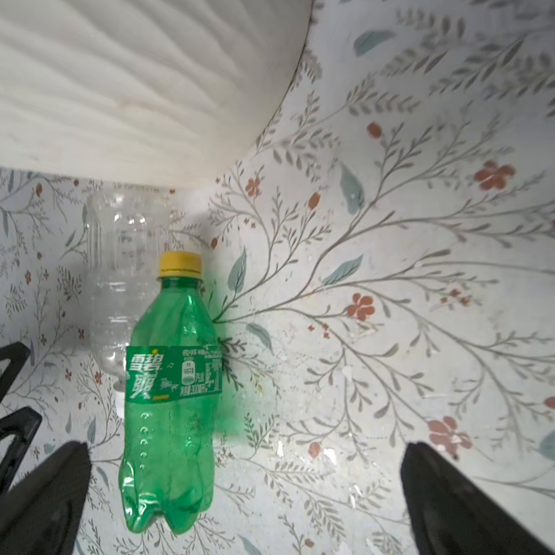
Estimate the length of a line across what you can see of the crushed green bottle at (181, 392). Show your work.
Actual size ≈ 5.9 cm
Endpoints: (126, 390), (219, 395)
Apparent size = √((219 − 126)² + (395 − 390)²) = 93 px
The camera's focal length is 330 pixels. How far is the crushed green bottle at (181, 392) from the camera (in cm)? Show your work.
Depth = focal length × actual size / apparent size = 330 × 5.9 / 93 = 20.9 cm
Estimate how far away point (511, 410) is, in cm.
16.0
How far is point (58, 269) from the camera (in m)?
0.380
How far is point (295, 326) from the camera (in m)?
0.220
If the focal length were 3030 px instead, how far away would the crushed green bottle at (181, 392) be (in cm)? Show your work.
Depth = focal length × actual size / apparent size = 3030 × 5.9 / 93 = 192.2 cm
